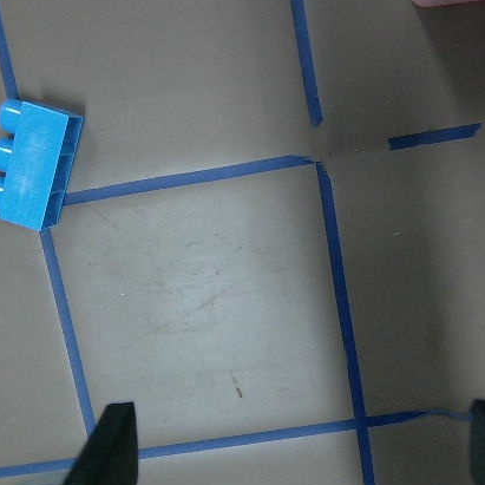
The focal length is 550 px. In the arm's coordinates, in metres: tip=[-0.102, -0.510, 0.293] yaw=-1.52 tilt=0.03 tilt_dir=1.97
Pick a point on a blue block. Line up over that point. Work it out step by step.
Blue block: pixel (37, 158)
Where the gripper would land: (290, 236)
Error right in the picture: about -0.194 m
Error up in the picture: about 0.069 m
Picture right, in the arm's axes = (cos(yaw), sin(yaw)) = (cos(-1.52), sin(-1.52)) = (0.051, -0.999)
Picture up, in the arm's axes = (-sin(yaw), cos(yaw)) = (0.999, 0.051)
Move = error right * picture right + error up * picture up = -0.194 * (0.051, -0.999) + 0.069 * (0.999, 0.051) = (0.059, 0.197) m
Goal = tip + move = (-0.102, -0.510) + (0.059, 0.197) = (-0.043, -0.313) m
Distance to move = sqrt(0.059^2 + 0.197^2) = 0.206 m
Lined up before the move (within 0.02 m)? 0.206 >= 0.02, so no
